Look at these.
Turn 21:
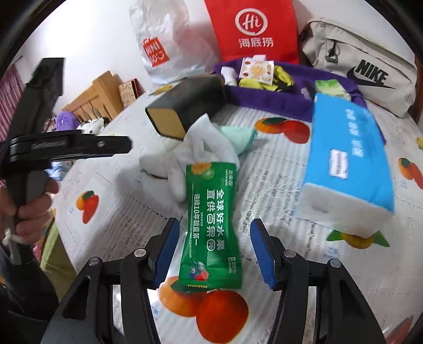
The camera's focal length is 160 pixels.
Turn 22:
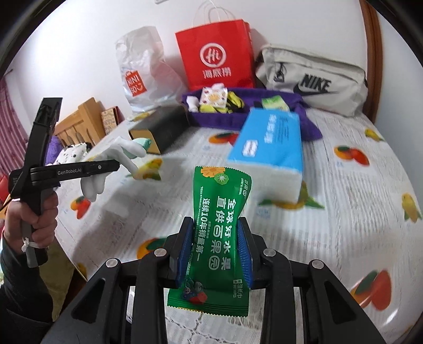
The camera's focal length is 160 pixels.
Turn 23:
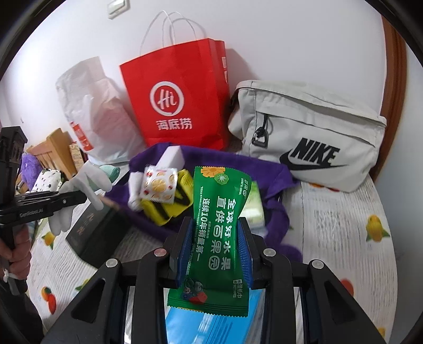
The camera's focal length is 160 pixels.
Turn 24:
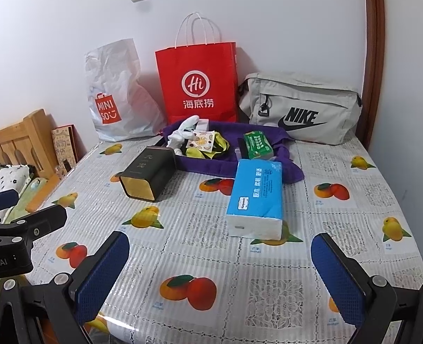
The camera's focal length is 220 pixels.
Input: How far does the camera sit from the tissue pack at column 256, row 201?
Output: 333 mm
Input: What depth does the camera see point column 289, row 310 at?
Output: 233 mm
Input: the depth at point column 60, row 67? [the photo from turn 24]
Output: 713 mm
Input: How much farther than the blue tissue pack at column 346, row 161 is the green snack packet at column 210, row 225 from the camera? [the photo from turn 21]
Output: 50 mm
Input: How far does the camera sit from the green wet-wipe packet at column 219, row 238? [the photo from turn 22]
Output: 112 mm
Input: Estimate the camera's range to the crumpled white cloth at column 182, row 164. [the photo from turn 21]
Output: 184 mm
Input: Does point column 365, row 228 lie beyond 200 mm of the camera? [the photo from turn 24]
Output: yes
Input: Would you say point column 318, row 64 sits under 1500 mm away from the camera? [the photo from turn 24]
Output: yes
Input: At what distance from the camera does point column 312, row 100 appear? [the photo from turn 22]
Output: 363 mm
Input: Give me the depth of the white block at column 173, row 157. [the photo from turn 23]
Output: 311 mm
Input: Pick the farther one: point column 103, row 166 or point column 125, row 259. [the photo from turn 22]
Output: point column 103, row 166
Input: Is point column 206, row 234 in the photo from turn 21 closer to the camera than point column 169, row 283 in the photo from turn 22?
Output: no
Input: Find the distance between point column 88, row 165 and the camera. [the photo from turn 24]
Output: 592 mm
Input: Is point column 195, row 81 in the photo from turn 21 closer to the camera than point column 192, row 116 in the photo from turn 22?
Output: yes
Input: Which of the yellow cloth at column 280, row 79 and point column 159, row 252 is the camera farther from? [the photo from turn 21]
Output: the yellow cloth at column 280, row 79
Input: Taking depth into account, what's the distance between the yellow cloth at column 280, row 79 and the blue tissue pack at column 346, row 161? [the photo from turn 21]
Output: 248 mm
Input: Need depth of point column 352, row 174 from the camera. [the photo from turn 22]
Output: 196 mm
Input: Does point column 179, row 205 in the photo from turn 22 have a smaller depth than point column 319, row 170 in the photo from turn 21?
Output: no
